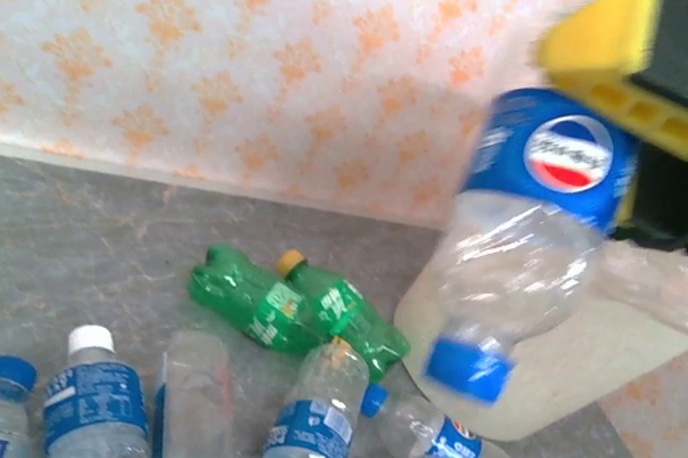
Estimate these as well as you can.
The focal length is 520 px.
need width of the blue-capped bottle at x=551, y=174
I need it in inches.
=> 2.1
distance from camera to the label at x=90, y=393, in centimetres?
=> 33.1
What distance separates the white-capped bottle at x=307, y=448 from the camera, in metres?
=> 0.383
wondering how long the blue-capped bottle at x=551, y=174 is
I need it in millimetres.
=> 108
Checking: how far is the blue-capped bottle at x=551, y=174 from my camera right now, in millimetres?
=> 176
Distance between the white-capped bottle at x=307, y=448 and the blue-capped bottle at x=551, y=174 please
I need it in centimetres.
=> 27.1
